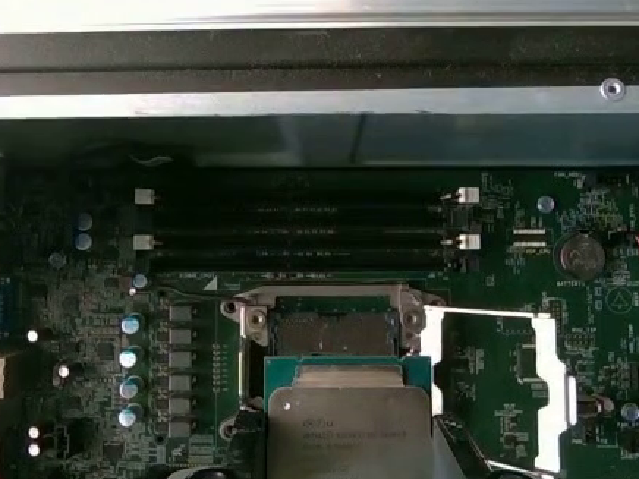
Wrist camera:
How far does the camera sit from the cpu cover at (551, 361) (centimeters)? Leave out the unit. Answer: 21.9
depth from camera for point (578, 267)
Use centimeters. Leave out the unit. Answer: 26.3
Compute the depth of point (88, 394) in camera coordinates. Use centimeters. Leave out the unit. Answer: 26.9
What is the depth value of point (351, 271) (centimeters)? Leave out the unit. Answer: 26.7
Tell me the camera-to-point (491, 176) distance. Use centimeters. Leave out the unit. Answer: 27.0
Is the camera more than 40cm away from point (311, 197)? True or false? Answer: False.
